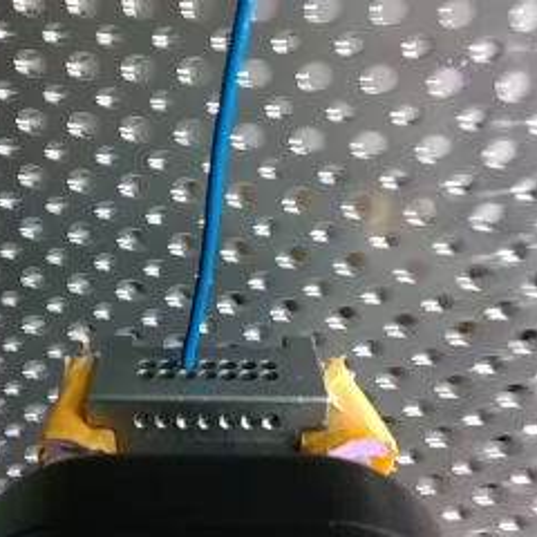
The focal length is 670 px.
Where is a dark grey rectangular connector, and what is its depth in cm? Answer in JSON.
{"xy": [238, 406], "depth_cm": 11.5}
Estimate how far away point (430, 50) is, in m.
0.206
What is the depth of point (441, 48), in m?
0.205
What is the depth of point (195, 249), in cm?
24.6
